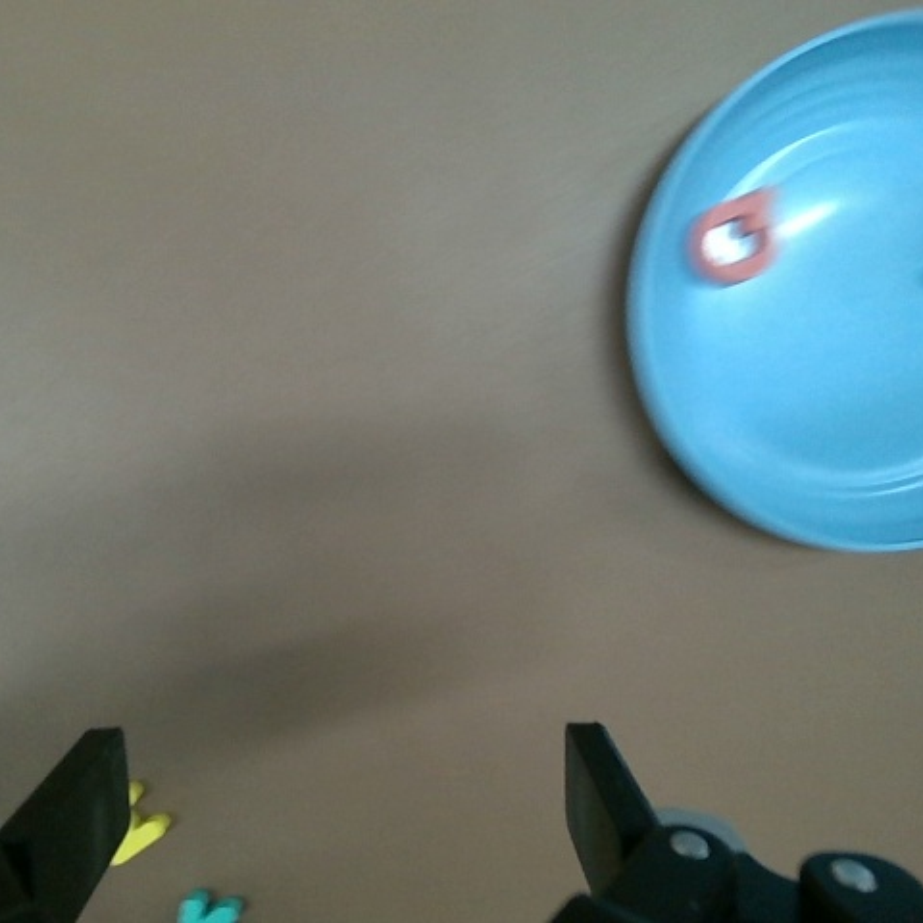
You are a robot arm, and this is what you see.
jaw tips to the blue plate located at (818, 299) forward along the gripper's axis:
14.7 centimetres
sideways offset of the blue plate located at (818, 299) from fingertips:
18.3 centimetres to the right
